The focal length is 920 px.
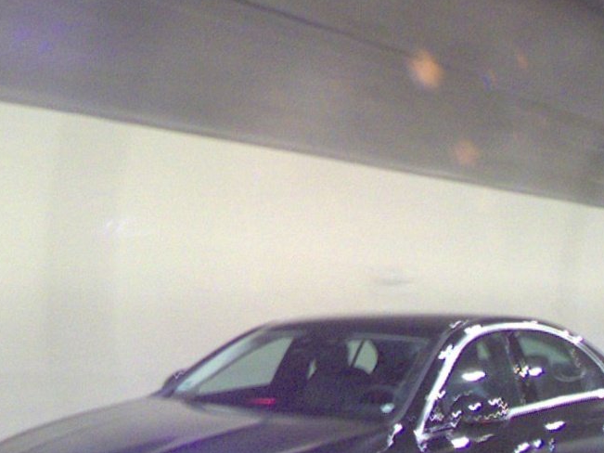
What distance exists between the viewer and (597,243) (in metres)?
16.5

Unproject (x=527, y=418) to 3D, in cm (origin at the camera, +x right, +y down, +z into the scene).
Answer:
(103, 87, 457)

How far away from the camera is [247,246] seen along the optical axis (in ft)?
32.2

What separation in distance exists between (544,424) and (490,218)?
9114mm

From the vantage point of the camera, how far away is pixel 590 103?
14.3 meters

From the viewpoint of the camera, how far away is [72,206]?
26.1 feet

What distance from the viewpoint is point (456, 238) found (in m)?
13.0

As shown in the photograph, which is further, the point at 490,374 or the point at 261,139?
the point at 261,139

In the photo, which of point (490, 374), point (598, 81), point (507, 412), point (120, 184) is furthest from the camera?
point (598, 81)

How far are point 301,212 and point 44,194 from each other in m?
3.50

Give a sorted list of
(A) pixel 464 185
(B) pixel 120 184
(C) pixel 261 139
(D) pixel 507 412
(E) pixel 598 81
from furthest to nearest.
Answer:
1. (E) pixel 598 81
2. (A) pixel 464 185
3. (C) pixel 261 139
4. (B) pixel 120 184
5. (D) pixel 507 412

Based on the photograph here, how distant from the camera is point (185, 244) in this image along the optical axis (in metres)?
9.09

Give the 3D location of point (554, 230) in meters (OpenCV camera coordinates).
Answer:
(3.74, 0.10, 15.24)

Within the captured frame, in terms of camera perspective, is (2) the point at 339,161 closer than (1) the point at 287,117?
No

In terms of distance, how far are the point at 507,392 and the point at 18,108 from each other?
15.6 ft

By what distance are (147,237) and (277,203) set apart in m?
1.88

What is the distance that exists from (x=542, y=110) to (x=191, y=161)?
6.28 meters

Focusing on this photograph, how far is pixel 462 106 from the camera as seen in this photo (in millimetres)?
12195

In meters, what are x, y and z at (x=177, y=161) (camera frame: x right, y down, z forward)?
(-1.21, -0.60, 8.88)

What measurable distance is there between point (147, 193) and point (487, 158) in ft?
19.3

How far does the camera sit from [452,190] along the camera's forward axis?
41.8 ft

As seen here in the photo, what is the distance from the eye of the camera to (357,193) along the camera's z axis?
11.1m

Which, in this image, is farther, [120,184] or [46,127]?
[120,184]
